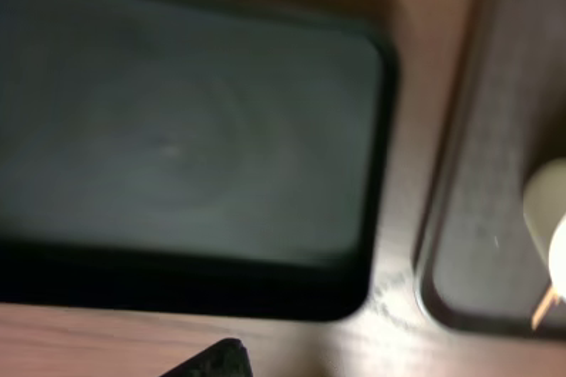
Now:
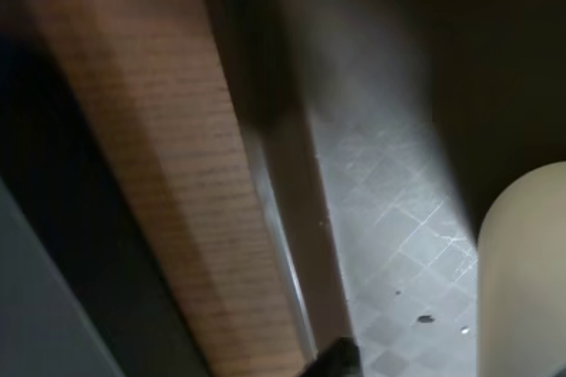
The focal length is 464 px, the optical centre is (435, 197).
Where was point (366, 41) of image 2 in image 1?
[504, 89]
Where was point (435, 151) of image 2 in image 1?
[515, 143]
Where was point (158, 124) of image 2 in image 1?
[410, 96]
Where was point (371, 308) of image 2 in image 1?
[458, 215]
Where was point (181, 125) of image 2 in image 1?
[418, 99]
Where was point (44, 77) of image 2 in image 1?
[381, 64]
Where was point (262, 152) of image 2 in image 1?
[445, 121]
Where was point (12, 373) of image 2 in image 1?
[273, 197]
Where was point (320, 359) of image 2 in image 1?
on the gripper
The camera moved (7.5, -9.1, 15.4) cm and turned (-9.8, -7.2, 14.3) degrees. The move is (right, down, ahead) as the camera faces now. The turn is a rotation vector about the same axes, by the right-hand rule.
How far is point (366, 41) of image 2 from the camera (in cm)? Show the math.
Match in image 1: (504, 89)
Lens distortion: small
With the camera's turn undone = (504, 89) rotated by (9.8, 7.2, -14.3) degrees = (529, -25)
Shift in x = 529 - 366 = 163 px
Pixels from centre = 529 - 435 = 94 px
Depth = (focal length * move right - pixels from centre * move ahead) / shift = (464 * 7.5 - 94 * 15.4) / 163 = (3480 - 1447.6) / 163 = 2032.4 / 163 = 12.5 cm
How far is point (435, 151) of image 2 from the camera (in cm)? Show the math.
Match in image 1: (515, 143)
Lens distortion: small
With the camera's turn undone = (515, 143) rotated by (9.8, 7.2, -14.3) degrees = (553, 31)
Shift in y = 31 - 151 = -120 px
Pixels from centre = 31 - 197 = -166 px
Depth = (focal length * move down - pixels from centre * move ahead) / shift = (464 * (-9.1) - (-166) * 15.4) / (-120) = (-4222.4 - (-2556.4)) / (-120) = -1666 / (-120) = 13.9 cm
